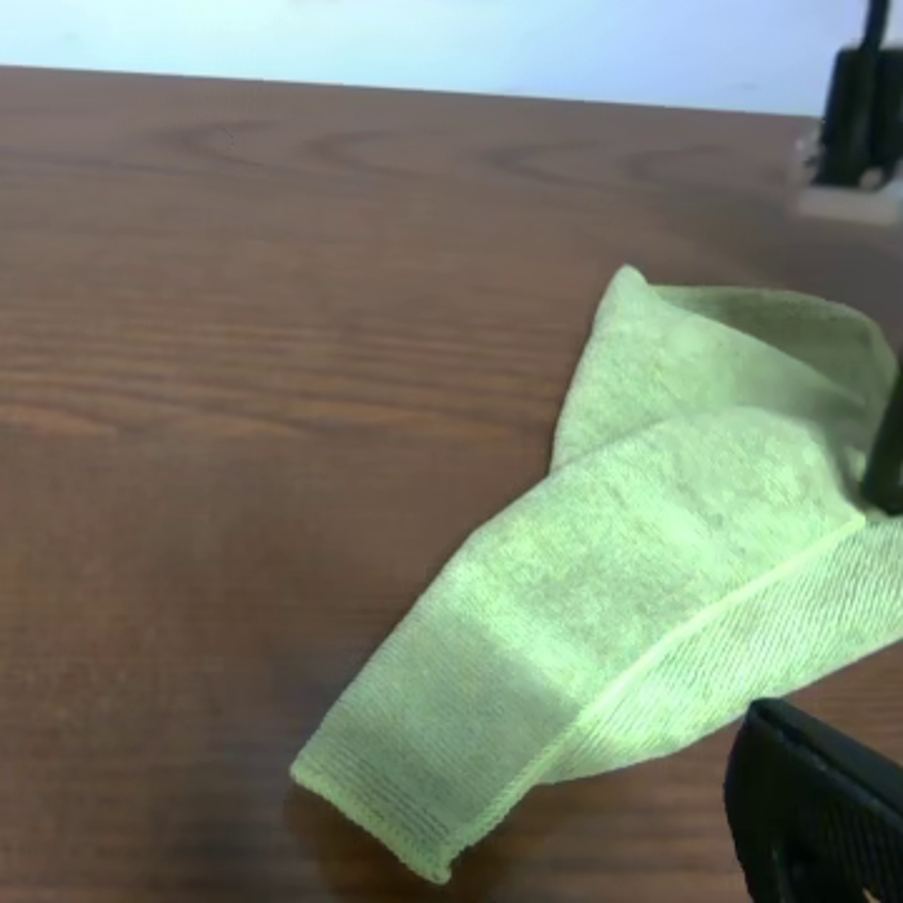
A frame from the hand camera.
**Question:** How far forward is the cloth at (x=686, y=578), measured from the fingertips along where the gripper points?
**Answer:** 17.0 cm

**Question:** What side-to-side motion aligns the claw with the cloth at (x=686, y=578)?
**Answer:** 12.0 cm right

